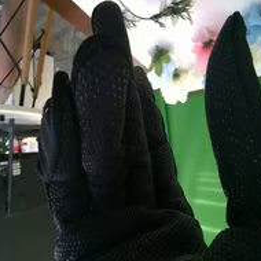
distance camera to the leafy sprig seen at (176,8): 7.2 in.
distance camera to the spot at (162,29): 8.8 in.
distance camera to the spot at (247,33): 7.9 in.
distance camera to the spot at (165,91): 12.9 in.
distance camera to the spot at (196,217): 51.1 in.
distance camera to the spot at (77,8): 7.4 in.
